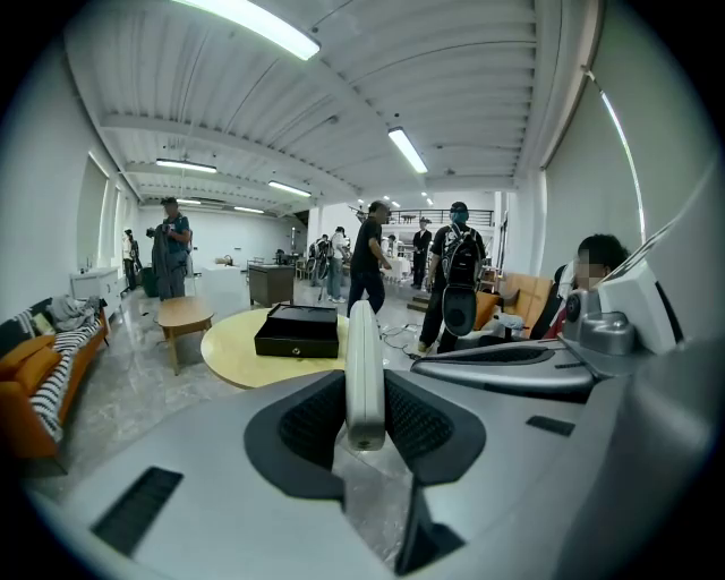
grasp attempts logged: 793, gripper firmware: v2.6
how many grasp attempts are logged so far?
793 attempts
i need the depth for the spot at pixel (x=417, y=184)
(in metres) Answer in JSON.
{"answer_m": 3.82}
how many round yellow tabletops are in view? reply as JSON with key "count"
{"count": 1}
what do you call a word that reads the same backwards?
A palindrome
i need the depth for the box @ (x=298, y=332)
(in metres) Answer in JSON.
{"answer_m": 0.61}
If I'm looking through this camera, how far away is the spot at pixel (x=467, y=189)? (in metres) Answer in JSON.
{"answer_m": 3.28}
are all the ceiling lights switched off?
No, they're lit
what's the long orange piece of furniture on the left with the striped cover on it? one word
Sofa
